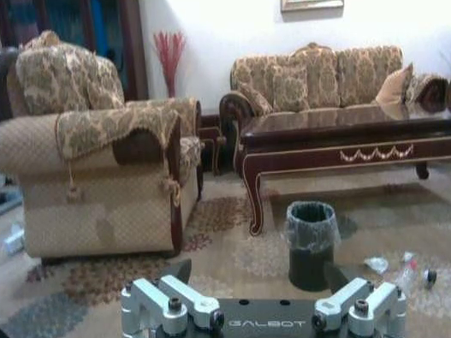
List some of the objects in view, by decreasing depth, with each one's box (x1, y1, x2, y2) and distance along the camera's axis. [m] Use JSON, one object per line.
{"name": "red dried branch decoration", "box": [153, 32, 186, 98], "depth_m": 3.403}
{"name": "patterned cushion", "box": [294, 44, 341, 109], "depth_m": 3.261}
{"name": "floral sofa", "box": [220, 44, 448, 172], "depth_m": 3.250}
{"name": "patterned cushion", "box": [231, 56, 299, 104], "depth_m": 3.244}
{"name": "patterned cushion", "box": [337, 46, 402, 107], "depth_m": 3.215}
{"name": "patterned cushion", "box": [272, 66, 310, 111], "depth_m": 3.103}
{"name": "wooden side table", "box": [199, 115, 226, 175], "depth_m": 2.857}
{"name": "patterned cushion", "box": [238, 82, 273, 116], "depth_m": 2.819}
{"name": "patterned cushion", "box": [180, 136, 202, 187], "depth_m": 1.892}
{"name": "patterned cushion", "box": [15, 44, 124, 116], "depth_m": 1.549}
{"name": "clear plastic bottle", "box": [395, 258, 418, 297], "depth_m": 1.285}
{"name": "black trash can", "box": [286, 202, 341, 292], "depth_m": 1.204}

